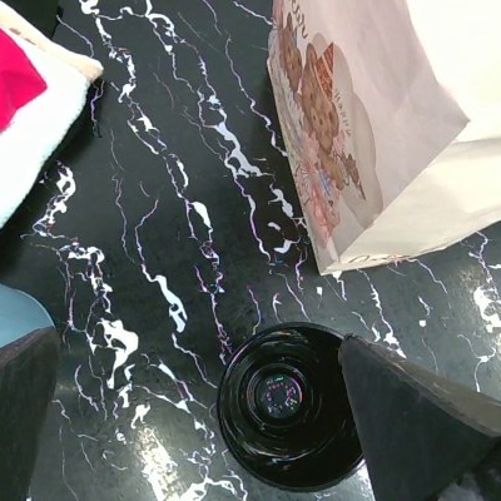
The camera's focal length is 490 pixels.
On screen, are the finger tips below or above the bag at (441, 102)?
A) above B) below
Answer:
B
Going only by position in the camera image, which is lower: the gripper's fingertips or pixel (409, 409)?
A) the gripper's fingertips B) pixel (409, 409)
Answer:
B
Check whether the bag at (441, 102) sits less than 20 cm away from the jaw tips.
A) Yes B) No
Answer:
A
